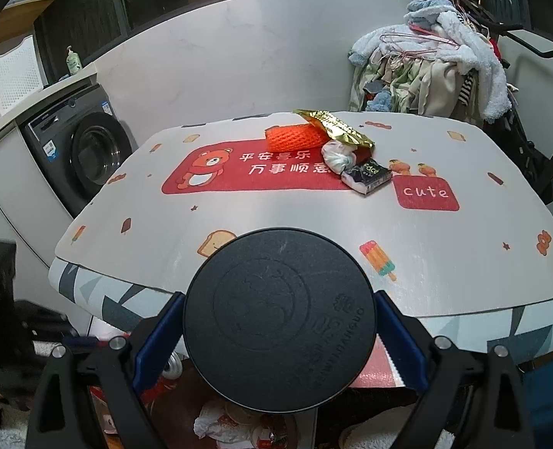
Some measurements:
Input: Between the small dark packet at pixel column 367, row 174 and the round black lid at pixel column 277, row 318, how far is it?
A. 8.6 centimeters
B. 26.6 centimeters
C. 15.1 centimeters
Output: B
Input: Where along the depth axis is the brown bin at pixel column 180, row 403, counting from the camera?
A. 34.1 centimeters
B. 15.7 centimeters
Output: A
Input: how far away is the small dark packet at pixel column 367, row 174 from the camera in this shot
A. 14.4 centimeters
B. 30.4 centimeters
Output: B
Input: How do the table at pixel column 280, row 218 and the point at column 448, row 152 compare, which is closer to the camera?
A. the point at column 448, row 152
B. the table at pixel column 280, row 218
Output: B
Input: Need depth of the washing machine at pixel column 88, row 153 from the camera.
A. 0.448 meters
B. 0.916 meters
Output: B
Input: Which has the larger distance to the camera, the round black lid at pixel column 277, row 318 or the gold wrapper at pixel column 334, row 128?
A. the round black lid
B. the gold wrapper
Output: B
